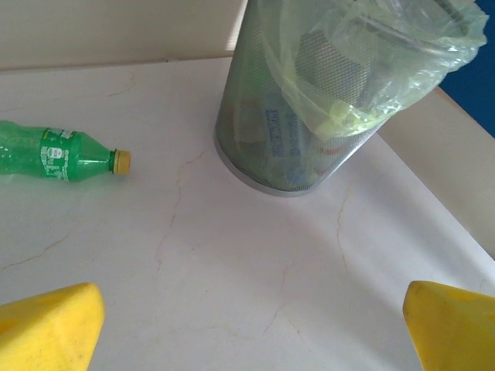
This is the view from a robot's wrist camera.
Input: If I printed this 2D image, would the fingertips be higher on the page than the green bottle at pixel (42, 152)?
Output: no
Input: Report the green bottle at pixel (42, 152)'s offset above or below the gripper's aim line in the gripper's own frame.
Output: down: 4.0 cm
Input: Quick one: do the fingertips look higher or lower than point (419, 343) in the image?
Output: higher
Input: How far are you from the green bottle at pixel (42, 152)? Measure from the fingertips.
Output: 33.8 cm
